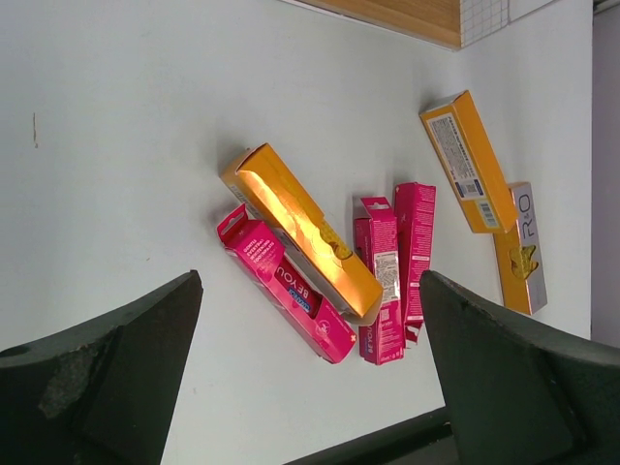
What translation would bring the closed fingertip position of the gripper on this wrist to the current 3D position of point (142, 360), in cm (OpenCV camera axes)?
(-4.3, 1.5, -5.0)

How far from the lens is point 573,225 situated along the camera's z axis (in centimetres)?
68.4

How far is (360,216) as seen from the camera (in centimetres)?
42.8

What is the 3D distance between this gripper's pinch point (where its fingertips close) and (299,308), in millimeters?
204

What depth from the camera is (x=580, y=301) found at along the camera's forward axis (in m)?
0.70

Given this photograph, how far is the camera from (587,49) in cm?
70.1

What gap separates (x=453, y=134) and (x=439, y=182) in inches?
2.61

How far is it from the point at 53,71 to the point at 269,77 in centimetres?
17.8

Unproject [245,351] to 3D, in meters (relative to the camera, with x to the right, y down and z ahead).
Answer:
(-0.064, 0.110, 0.359)

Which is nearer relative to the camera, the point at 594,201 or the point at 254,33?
the point at 254,33

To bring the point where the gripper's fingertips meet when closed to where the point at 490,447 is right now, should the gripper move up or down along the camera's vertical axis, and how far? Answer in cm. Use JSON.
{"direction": "down", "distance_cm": 3.4}

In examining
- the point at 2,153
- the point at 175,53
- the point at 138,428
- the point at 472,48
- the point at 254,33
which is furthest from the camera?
the point at 472,48

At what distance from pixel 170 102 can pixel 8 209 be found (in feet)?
0.47

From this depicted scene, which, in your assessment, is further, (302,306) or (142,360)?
(302,306)

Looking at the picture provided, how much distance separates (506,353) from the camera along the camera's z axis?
0.275 feet

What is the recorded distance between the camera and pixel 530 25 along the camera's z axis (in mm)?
600

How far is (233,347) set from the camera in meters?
0.35

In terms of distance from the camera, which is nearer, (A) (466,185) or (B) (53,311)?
(B) (53,311)

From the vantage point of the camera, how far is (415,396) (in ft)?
1.57

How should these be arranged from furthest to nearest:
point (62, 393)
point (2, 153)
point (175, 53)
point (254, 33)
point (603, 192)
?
point (603, 192), point (254, 33), point (175, 53), point (2, 153), point (62, 393)

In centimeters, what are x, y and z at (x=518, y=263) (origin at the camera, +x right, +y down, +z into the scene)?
(29.1, 4.1, 53.4)

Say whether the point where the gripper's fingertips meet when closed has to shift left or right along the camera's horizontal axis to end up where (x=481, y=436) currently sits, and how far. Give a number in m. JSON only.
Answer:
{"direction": "right", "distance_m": 0.045}

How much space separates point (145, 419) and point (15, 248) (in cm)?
23.8

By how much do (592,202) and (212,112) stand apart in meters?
0.79

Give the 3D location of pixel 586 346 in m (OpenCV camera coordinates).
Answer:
(0.055, 0.023, 0.076)

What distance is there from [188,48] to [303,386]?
34.1 centimetres

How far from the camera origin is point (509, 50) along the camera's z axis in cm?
57.1
